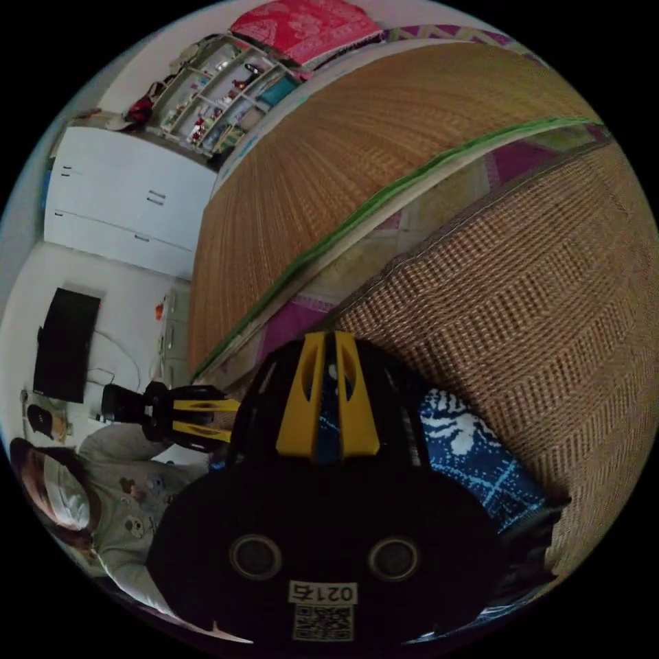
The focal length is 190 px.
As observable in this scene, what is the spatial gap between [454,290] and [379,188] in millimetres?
151

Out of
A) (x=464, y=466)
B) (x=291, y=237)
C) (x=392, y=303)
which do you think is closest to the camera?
(x=464, y=466)

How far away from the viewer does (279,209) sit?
1.000 feet

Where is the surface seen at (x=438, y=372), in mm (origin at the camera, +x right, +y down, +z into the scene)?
(83, 28, 134)

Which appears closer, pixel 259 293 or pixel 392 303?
pixel 392 303

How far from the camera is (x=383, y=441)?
0.200 ft

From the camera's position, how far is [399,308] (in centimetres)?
16.0

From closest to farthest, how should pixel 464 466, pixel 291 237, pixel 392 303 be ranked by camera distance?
pixel 464 466
pixel 392 303
pixel 291 237

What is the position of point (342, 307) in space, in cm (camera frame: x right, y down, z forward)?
(1.1, -2.8, 19.5)

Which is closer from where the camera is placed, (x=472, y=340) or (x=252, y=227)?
(x=472, y=340)

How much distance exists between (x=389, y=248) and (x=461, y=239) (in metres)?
0.07

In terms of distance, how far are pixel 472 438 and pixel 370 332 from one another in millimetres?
122

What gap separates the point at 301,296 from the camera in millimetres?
235

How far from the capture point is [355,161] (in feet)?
0.70

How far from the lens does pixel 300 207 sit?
0.875 feet

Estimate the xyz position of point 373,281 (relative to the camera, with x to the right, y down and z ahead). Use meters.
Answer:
(0.041, -0.052, 0.178)

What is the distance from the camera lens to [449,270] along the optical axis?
13.8 centimetres

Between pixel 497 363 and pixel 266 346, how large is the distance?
265 mm

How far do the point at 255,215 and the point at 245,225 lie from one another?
0.125 ft

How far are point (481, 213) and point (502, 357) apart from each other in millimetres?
127

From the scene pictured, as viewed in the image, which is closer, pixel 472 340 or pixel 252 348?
pixel 472 340

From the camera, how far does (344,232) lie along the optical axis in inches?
7.95

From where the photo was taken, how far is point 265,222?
1.074 ft
